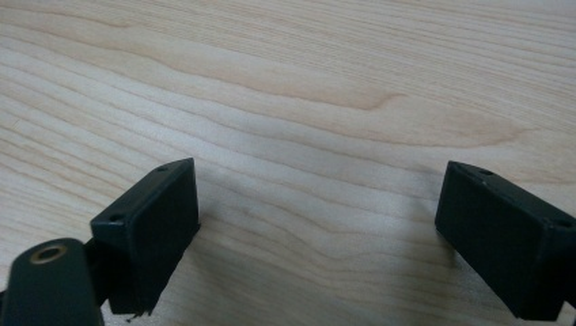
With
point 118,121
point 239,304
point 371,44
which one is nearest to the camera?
point 239,304

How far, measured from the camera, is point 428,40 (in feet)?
0.464

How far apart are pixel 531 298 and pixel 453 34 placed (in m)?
0.126

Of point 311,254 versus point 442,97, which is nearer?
point 311,254

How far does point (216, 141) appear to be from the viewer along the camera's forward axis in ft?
0.379

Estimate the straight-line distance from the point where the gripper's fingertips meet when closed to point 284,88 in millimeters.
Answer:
42

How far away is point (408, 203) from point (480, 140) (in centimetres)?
4.2

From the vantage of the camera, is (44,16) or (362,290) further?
(44,16)

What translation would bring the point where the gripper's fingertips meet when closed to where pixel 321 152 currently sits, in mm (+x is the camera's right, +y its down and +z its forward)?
(4, -10, 0)

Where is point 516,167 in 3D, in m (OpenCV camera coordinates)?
(0.085, 0.002, 0.109)

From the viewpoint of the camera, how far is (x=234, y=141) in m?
0.115

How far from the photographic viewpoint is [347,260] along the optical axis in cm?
9.4

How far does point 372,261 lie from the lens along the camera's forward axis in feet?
0.308

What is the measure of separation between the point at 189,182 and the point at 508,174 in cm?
11.2

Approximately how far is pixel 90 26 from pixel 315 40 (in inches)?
4.47

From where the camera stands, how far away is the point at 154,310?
8.8 cm

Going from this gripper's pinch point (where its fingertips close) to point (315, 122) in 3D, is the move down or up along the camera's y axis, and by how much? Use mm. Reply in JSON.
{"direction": "up", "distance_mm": 23}

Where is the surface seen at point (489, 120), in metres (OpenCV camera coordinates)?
(0.082, -0.017, 0.119)

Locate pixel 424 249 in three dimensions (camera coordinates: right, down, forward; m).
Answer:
(0.044, 0.028, 0.095)

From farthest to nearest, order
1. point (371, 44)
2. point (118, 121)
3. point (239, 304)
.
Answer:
point (371, 44) > point (118, 121) > point (239, 304)

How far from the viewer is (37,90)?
0.421ft

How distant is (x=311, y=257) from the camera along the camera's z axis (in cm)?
9.5

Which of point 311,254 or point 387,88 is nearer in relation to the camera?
point 311,254

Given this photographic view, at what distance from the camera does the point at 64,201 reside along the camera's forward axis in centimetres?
10.4

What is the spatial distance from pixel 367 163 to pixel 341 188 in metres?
0.014

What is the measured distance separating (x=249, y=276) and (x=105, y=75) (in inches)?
4.35

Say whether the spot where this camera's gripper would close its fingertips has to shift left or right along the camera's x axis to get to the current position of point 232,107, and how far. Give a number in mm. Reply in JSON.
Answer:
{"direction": "left", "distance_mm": 31}
